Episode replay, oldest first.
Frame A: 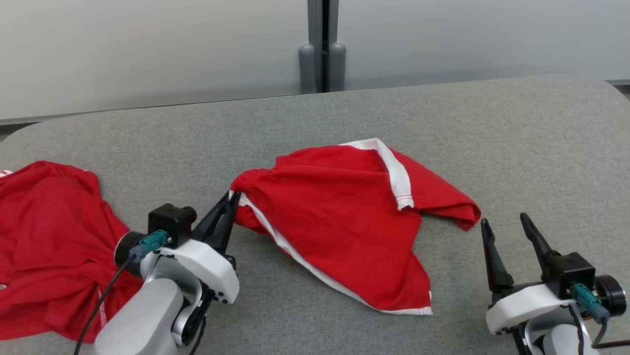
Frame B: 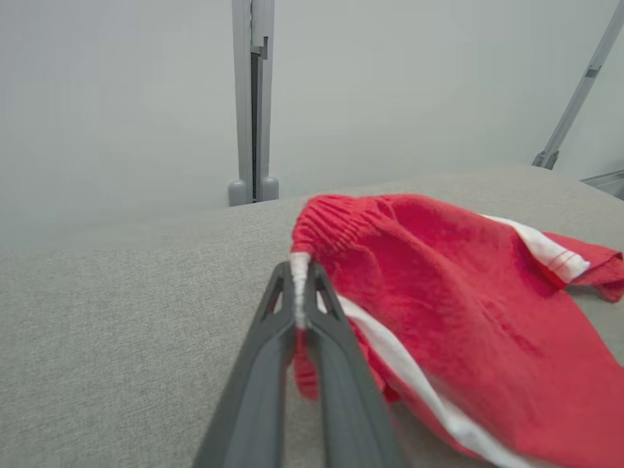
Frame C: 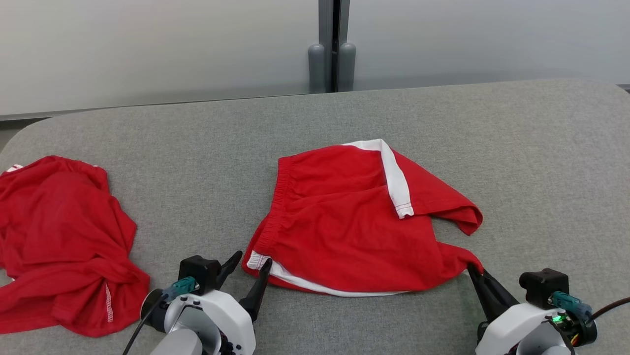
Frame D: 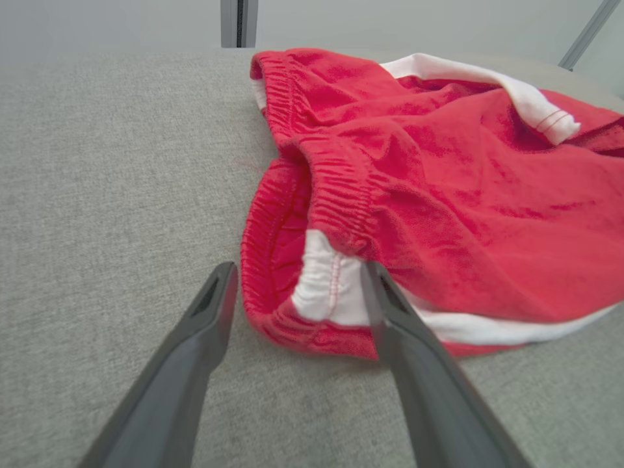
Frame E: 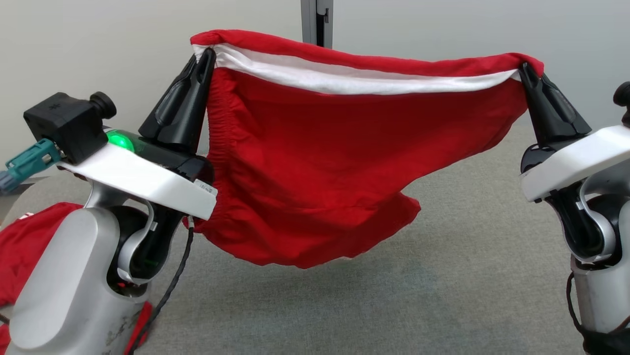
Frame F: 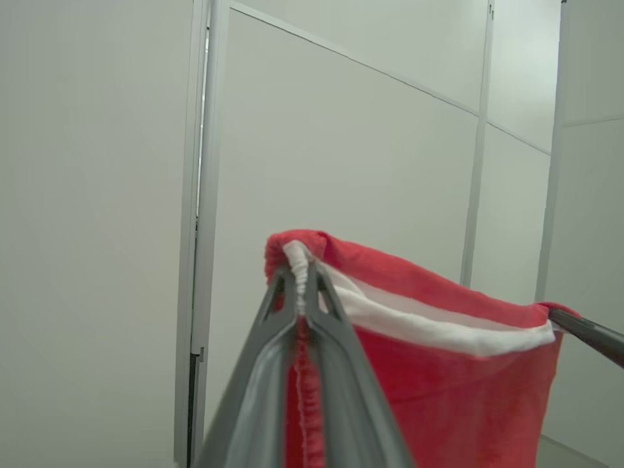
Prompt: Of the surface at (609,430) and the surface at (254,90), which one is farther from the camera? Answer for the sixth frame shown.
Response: the surface at (609,430)

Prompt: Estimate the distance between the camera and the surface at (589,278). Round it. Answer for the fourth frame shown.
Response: 6 inches

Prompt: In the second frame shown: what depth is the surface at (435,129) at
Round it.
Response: 33 inches

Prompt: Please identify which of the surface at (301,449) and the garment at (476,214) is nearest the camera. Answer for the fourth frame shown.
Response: the surface at (301,449)

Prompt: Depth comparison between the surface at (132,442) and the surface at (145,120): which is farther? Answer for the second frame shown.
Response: the surface at (145,120)

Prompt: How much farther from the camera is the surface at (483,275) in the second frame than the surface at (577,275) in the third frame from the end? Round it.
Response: 4 inches

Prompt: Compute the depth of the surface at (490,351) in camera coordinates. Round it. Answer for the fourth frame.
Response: 5 inches

